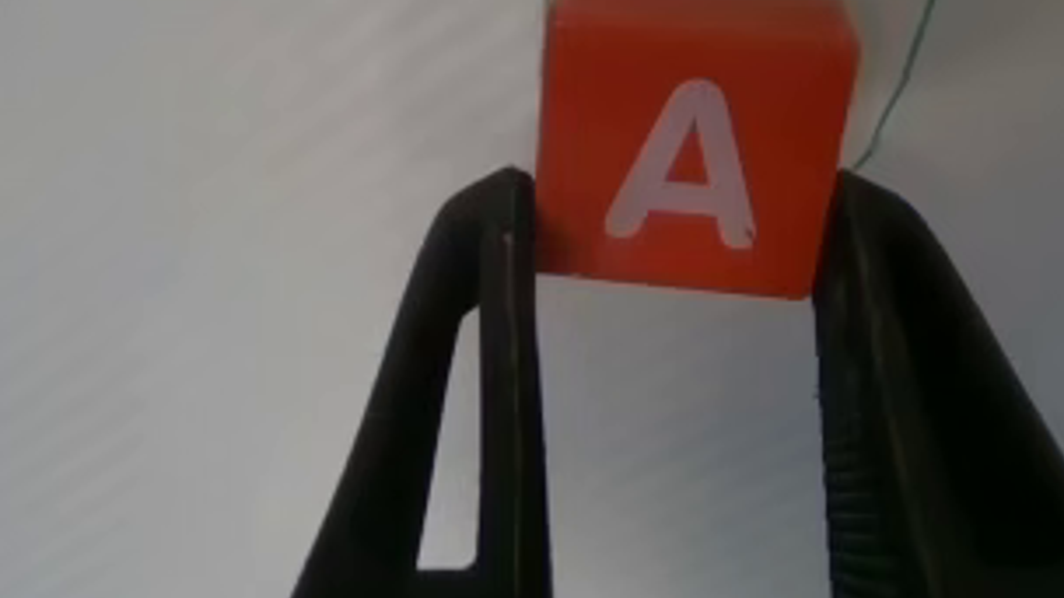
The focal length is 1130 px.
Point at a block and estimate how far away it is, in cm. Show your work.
Location: (698, 68)
Endpoints: (541, 117), (837, 149)
Span in the image = sqrt((837 - 541)**2 + (149 - 117)**2) = 298 px
Real span ~ 3.0 cm
Depth = focal length * real span / span in the image = 1130 * 3.0 / 298 = 11.4 cm
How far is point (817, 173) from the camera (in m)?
0.114
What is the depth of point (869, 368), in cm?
9.6
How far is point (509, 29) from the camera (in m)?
0.136
